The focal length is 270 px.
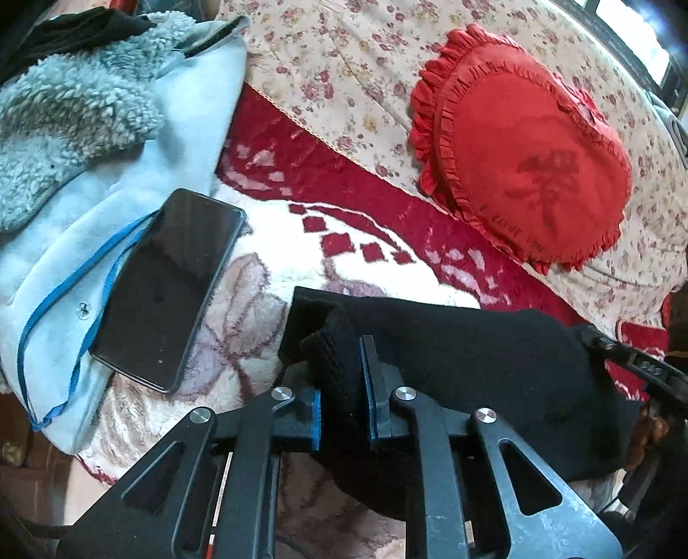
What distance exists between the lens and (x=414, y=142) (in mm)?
358

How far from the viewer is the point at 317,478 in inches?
5.04

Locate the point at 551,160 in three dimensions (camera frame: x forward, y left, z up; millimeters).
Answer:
(241, -280, 162)

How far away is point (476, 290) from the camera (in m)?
0.224

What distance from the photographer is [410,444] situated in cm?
6.7

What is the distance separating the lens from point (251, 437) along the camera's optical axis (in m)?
0.062

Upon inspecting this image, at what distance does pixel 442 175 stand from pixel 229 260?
1.036 ft

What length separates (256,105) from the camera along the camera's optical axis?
0.267 meters

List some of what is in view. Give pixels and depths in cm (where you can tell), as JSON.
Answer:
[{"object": "window", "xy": [658, 47]}, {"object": "black pants", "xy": [473, 344]}, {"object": "cream floral sheet", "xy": [344, 65], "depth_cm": 33.9}, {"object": "phone", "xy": [166, 290], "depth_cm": 15.9}]

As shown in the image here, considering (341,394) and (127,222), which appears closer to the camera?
(341,394)

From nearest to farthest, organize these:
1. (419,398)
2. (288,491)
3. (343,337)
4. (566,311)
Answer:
(419,398) < (343,337) < (288,491) < (566,311)

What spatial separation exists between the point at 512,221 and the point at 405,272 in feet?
0.750

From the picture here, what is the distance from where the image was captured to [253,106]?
10.43 inches

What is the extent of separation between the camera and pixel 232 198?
0.235 meters

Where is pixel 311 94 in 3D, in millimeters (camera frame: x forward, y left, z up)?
(370, 50, 321)

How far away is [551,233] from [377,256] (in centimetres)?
30.2

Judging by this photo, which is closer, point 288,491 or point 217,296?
point 288,491

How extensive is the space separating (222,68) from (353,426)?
363 mm
